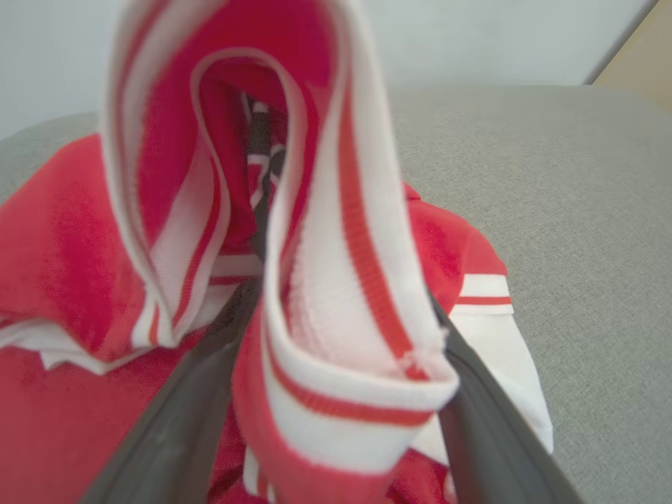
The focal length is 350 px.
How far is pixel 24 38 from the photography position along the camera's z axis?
0.321 meters

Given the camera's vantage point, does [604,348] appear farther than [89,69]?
No

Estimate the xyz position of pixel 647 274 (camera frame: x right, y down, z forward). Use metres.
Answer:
(0.237, 0.016, 0.248)

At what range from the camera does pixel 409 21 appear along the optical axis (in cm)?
44.2

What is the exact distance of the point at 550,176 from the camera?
0.963 ft

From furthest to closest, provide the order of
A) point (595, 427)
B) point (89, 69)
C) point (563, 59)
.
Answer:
point (563, 59) > point (89, 69) > point (595, 427)

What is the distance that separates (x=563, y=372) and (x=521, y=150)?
0.211 m

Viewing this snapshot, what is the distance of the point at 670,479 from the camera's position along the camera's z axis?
0.503 feet

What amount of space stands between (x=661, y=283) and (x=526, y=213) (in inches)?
4.81

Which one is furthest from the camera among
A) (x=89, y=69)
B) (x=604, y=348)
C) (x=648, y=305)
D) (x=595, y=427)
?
(x=89, y=69)

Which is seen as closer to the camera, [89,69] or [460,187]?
[460,187]

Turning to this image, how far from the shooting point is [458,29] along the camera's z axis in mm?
473

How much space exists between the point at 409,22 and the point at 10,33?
419 mm

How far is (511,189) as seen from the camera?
0.261m

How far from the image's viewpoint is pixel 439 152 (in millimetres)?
264

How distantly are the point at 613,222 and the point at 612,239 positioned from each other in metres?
0.026

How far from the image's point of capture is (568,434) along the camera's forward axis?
15.1 cm

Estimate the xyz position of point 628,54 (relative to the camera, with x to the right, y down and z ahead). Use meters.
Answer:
(0.554, -0.376, 0.637)

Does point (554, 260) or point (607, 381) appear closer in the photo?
point (607, 381)

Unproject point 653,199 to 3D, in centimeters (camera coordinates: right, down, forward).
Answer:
(30.5, -5.1, 31.6)

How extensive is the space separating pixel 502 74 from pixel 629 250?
0.417 m

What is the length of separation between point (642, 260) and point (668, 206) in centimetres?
11.1

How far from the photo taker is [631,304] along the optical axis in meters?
0.221
